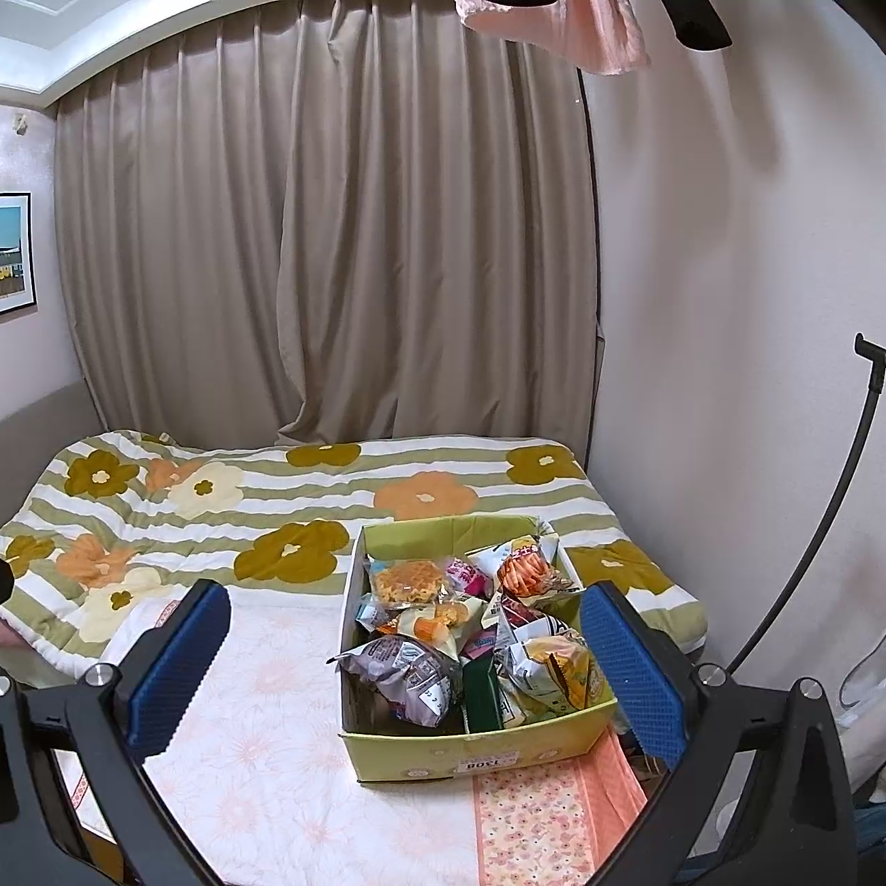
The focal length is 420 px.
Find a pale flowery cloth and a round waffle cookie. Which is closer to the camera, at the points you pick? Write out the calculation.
Pale flowery cloth: pixel (264, 750), depth ≈ 36.4 cm
Round waffle cookie: pixel (409, 580), depth ≈ 44.2 cm
Comparison: 36.4 < 44.2
Answer: pale flowery cloth
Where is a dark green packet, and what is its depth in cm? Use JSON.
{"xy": [482, 694], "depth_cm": 32.7}
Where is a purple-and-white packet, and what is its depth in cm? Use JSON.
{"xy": [404, 670], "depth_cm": 31.5}
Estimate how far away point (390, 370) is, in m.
1.571
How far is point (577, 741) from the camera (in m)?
0.290
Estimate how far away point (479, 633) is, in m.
0.388
